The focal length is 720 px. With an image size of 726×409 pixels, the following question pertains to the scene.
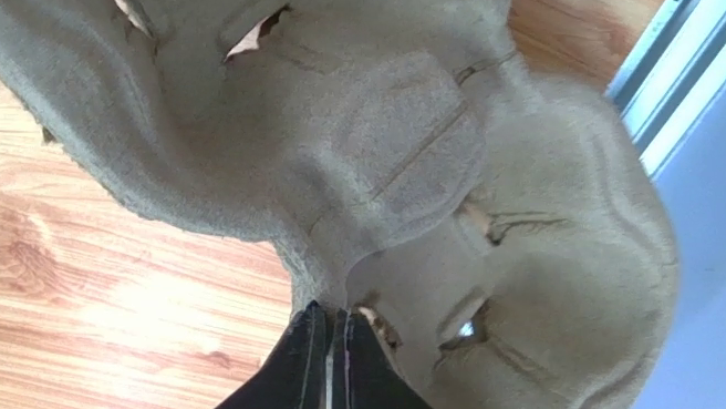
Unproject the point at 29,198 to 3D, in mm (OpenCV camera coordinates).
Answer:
(-112, -2, 234)

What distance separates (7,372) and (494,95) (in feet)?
0.749

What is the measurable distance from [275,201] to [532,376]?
0.084 m

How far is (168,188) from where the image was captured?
0.142 meters

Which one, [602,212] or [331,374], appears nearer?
[331,374]

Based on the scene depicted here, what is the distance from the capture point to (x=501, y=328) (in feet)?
0.634

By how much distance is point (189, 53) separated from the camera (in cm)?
16.9

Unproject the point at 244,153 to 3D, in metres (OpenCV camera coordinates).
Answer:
(-0.026, -0.011, 0.157)

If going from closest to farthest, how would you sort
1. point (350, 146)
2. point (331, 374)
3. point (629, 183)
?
point (331, 374) → point (350, 146) → point (629, 183)

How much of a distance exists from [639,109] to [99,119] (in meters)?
0.202

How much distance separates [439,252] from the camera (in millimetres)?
186

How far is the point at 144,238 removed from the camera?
0.246 m

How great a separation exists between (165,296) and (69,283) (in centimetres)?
3.5

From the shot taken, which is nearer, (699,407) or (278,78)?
(278,78)

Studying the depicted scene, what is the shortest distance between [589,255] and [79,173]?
0.520 feet

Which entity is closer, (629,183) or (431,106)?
(431,106)

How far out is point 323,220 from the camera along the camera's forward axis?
0.505ft

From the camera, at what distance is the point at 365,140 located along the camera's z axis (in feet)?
0.509

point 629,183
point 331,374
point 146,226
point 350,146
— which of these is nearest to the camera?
point 331,374

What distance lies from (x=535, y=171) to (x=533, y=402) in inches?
2.30

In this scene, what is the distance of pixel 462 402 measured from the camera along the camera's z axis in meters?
0.183

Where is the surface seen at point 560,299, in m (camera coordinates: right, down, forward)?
(0.052, 0.025, 0.191)

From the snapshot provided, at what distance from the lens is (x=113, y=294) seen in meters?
0.261
